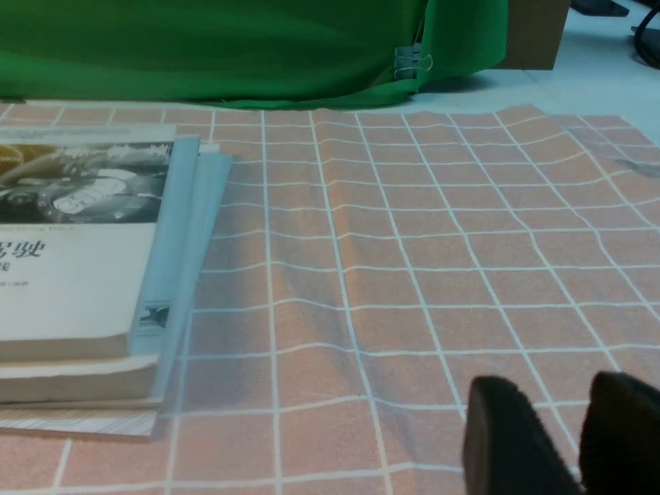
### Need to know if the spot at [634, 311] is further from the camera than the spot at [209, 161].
No.

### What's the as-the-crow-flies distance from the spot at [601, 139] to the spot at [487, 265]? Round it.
23 cm.

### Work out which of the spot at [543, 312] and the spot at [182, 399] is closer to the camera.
The spot at [182, 399].

